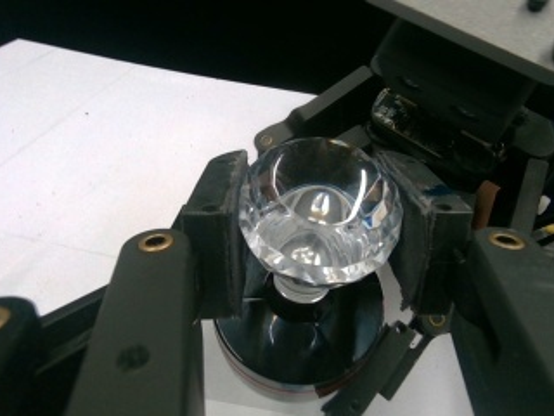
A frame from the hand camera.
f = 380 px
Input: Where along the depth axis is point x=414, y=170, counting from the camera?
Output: Approximately 0.097m
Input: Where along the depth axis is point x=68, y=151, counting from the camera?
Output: Approximately 0.318m
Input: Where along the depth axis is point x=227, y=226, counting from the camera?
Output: Approximately 0.081m
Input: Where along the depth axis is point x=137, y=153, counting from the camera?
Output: Approximately 0.324m
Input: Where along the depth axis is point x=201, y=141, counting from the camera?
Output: Approximately 0.348m
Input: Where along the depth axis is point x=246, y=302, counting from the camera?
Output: Approximately 0.121m
